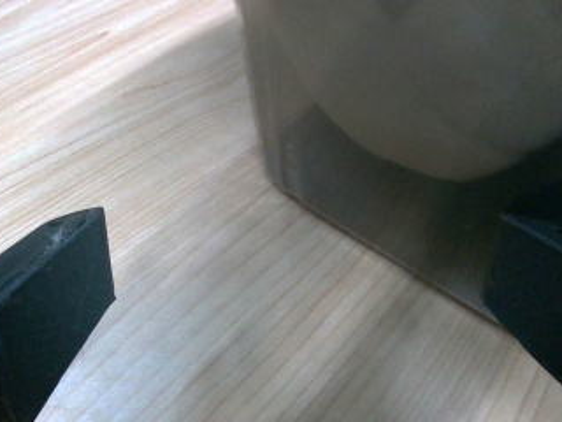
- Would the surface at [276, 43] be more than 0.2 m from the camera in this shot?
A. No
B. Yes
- A
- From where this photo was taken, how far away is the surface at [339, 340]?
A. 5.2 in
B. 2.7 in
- A
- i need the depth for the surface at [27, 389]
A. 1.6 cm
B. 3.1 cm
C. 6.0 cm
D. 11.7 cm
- C
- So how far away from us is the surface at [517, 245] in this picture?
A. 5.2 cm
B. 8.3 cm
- B
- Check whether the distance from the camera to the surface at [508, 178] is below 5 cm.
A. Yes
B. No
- B
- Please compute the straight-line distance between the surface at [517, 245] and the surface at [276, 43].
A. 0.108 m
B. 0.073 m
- B
